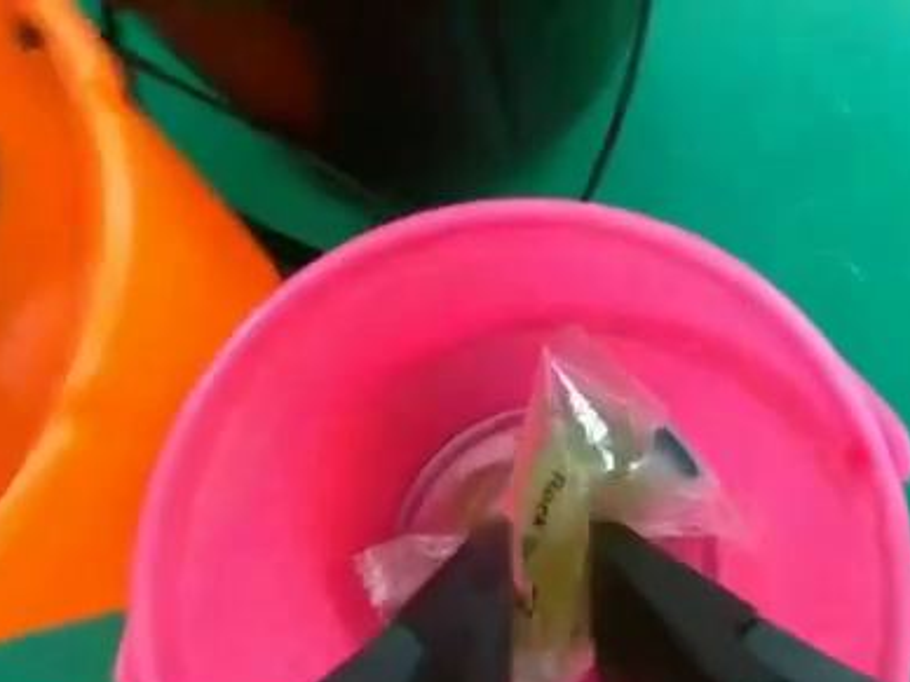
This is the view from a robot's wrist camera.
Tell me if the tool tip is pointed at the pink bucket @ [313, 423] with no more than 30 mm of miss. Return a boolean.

false

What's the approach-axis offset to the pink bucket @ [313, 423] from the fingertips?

about 82 mm

